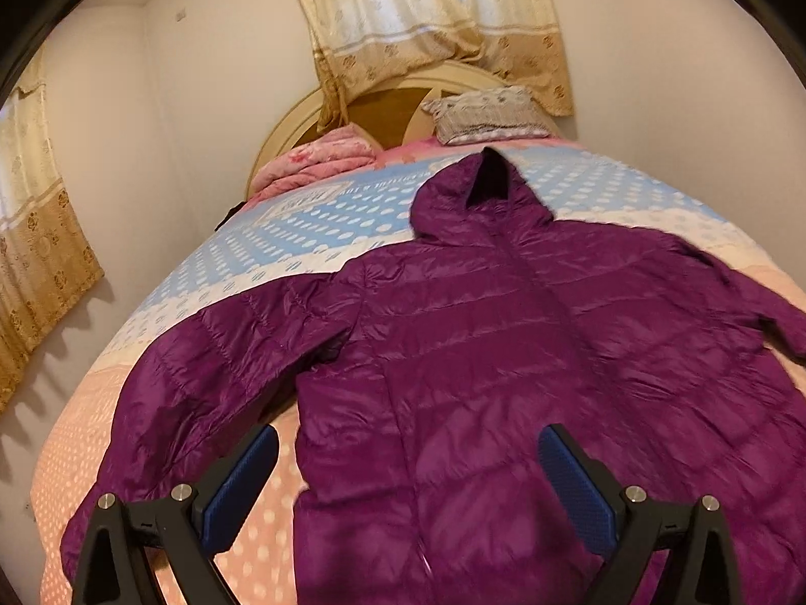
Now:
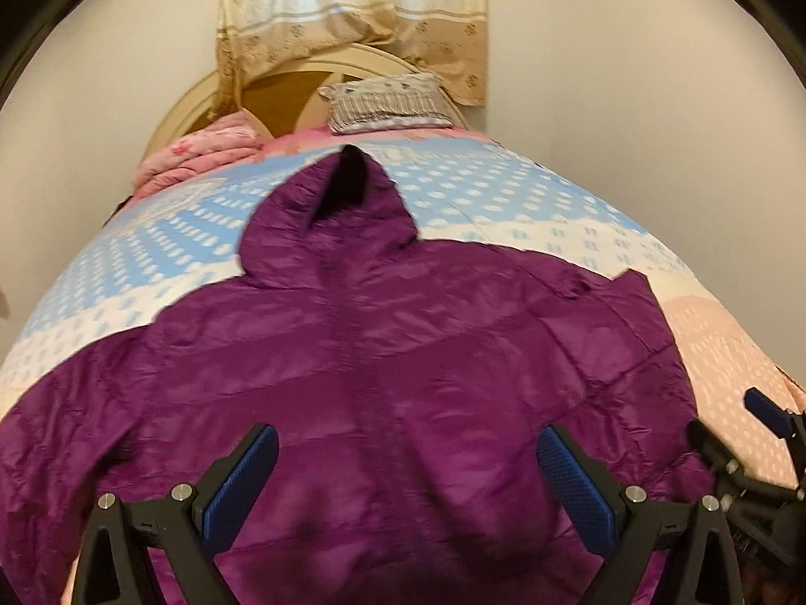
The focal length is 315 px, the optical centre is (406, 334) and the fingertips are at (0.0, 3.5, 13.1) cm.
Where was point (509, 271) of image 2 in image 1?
[628, 237]
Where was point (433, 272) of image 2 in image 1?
[573, 238]
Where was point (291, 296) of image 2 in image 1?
[471, 250]
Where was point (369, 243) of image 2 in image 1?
[522, 219]
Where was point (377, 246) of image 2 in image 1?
[529, 221]
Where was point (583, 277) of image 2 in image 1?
[679, 240]
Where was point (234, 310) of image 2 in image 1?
[427, 258]
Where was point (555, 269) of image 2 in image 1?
[660, 236]
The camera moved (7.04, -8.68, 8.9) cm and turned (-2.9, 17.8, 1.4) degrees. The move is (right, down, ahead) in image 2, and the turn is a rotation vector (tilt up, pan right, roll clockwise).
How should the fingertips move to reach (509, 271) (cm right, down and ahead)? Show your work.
Same point in image 1: (628, 237)
Lens distortion: too large to triangulate
Depth ≈ 29.0 cm
Right of the camera ≈ 10.0 cm
Down from the camera ≈ -6.1 cm
From the fingertips = (right, down, depth) - fingertips = (10.0, -6.1, 29.0) - (0.0, 3.5, 13.1) = (10.0, -9.6, 15.9) cm
If I closed now, would that point be between the fingertips? no
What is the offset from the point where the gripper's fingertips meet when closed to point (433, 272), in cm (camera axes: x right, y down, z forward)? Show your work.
Same point in image 1: (573, 238)
Lens distortion: too large to triangulate
Depth ≈ 30.9 cm
Right of the camera = (x - centre x) * depth / focal length = (433 - 406) * 30.9 / 315 = 2.6 cm
Down from the camera = (y - centre y) * depth / focal length = (272 - 334) * 30.9 / 315 = -6.1 cm
From the fingertips = (right, down, depth) - fingertips = (2.6, -6.1, 30.9) - (0.0, 3.5, 13.1) = (2.6, -9.6, 17.8) cm
If I closed now, would that point be between the fingertips? no
